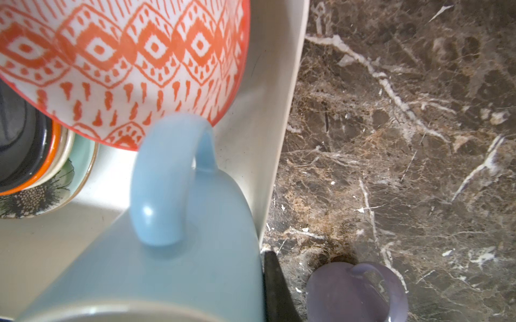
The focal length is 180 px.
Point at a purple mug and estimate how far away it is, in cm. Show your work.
Location: (355, 292)
Edges: (306, 291), (405, 291)
Size in the image = 405 - 306 = 99 px
True size ≈ 10.2 cm
Distance = focal length · true size / size in the image = 180 · 10.2 / 99 = 18.5 cm
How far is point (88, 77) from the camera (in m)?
0.107
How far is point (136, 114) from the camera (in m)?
0.116
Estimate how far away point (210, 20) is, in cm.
12.4
